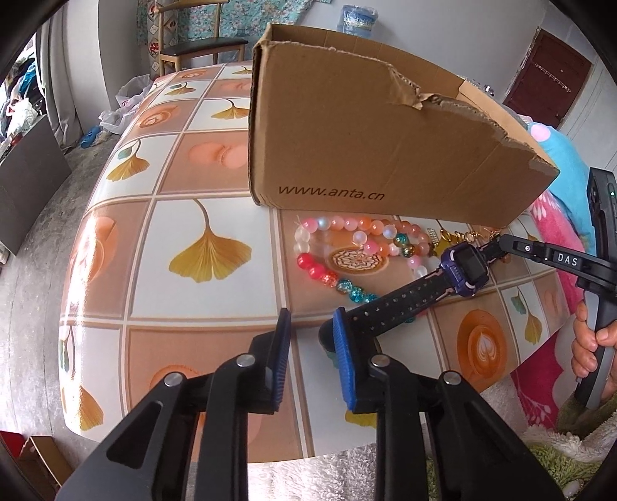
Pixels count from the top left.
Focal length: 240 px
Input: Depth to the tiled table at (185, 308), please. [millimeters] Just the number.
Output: 121
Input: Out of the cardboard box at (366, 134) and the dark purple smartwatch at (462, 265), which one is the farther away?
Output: dark purple smartwatch
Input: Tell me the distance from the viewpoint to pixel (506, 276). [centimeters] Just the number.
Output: 18.3
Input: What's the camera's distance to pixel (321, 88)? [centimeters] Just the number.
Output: 9.0
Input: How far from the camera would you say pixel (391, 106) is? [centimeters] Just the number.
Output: 9.8
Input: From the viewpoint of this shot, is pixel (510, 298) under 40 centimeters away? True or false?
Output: true
